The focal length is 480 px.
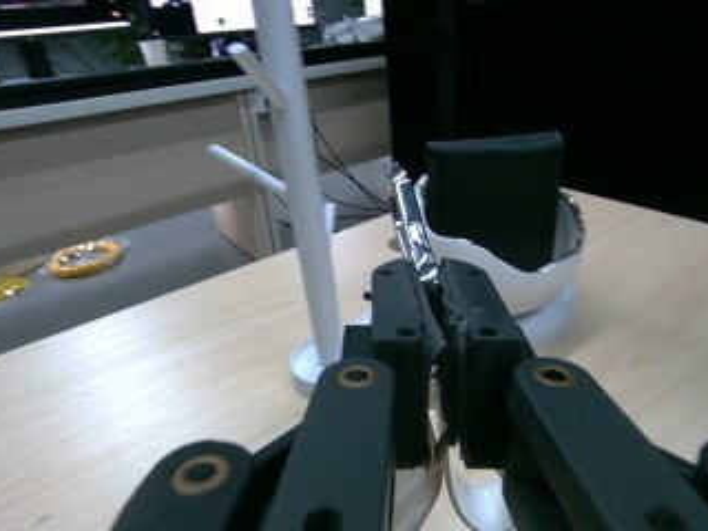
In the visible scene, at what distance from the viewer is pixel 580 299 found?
1.227 feet

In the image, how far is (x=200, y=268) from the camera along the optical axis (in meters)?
1.70

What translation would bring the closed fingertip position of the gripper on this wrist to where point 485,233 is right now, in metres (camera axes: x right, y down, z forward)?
(0.076, -0.030, 0.223)

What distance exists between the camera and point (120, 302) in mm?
1533

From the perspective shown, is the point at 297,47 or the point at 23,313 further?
the point at 23,313

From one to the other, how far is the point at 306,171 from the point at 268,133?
1.21 m

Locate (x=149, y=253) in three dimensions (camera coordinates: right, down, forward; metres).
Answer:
(-0.756, -0.045, 1.836)

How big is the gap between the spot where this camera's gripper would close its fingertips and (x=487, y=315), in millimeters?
30

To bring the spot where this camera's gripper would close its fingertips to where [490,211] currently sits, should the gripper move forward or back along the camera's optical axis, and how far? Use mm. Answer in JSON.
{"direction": "forward", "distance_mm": 217}

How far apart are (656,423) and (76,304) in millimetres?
1653

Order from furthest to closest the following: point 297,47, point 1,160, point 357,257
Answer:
point 1,160, point 357,257, point 297,47

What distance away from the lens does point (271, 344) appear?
36.8cm

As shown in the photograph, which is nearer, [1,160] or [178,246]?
[1,160]

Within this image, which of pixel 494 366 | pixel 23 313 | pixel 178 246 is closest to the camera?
pixel 494 366

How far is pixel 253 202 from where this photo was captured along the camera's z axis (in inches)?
59.18

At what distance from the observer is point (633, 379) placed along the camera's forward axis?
11.63 inches

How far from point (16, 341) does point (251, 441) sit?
55.06 inches

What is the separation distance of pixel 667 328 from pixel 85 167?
1236mm

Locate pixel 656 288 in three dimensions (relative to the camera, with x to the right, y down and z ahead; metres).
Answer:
(0.250, 0.019, 0.378)

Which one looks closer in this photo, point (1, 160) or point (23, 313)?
point (1, 160)

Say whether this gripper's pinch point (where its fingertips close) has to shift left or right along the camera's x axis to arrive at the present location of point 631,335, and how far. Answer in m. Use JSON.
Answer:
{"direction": "right", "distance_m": 0.183}

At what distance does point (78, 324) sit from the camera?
143.6cm

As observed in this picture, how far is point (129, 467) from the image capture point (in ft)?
0.92

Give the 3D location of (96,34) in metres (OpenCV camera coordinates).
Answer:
(-0.764, -0.689, 1.477)

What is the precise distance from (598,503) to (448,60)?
1457mm

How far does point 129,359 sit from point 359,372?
13.69 inches

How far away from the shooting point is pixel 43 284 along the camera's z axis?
5.543 ft
